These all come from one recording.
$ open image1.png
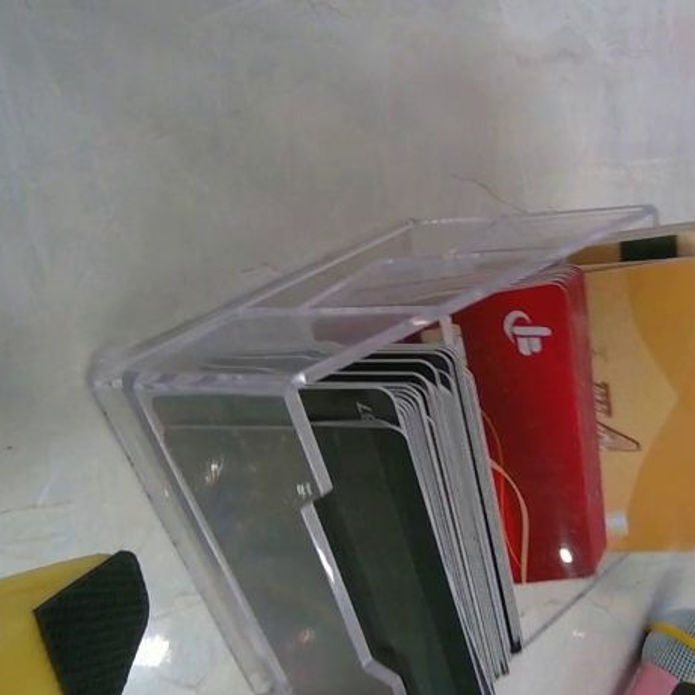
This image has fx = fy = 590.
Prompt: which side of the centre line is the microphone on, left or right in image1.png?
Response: Right.

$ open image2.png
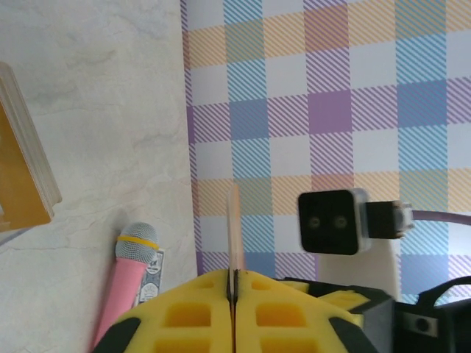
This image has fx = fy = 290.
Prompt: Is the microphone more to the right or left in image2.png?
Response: Left.

